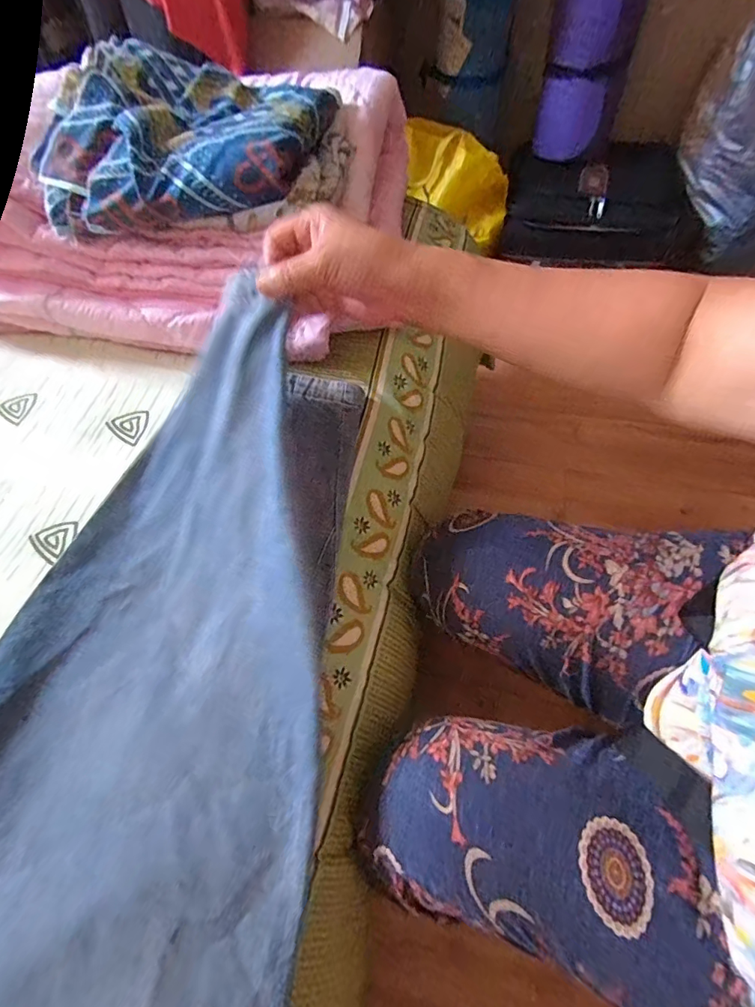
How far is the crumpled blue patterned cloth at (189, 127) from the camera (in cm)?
47.4
